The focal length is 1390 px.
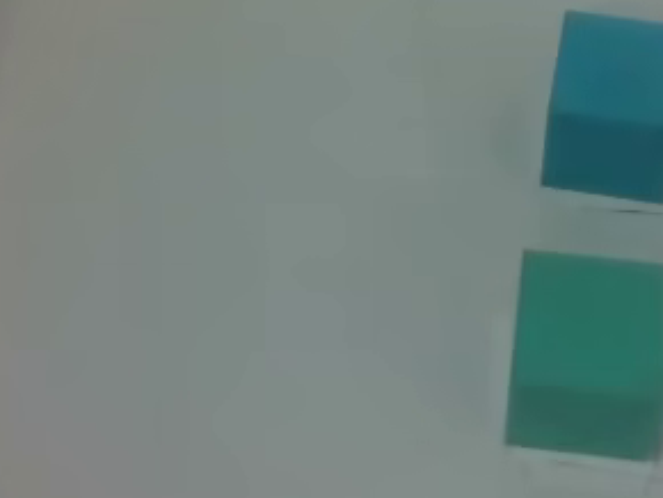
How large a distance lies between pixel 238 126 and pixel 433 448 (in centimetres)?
13.1

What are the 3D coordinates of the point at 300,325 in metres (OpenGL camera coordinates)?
(-0.009, -0.022, -0.411)

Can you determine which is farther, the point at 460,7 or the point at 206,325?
the point at 460,7

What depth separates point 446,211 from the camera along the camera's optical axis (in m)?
0.433

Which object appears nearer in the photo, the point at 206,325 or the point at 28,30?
the point at 206,325

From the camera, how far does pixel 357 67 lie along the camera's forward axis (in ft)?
1.539

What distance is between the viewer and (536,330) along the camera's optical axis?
0.363m

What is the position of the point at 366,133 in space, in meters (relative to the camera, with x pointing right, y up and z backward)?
(0.011, 0.038, -0.452)

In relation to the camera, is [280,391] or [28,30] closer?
[280,391]

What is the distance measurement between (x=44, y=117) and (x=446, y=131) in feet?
0.432

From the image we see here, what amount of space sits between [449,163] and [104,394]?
129 millimetres

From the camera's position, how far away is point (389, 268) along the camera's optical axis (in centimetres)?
42.1

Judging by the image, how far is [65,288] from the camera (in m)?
0.422

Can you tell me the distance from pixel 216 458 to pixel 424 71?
15.4 cm

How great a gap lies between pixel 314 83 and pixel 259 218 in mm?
58

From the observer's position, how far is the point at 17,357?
410mm

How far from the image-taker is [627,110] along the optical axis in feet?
1.323

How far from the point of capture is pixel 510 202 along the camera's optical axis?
43.4 cm

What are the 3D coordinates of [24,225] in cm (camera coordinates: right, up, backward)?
(-9.4, 0.8, -43.7)

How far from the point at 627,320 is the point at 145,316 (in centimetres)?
14.2

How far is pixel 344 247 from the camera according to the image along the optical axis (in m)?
0.426
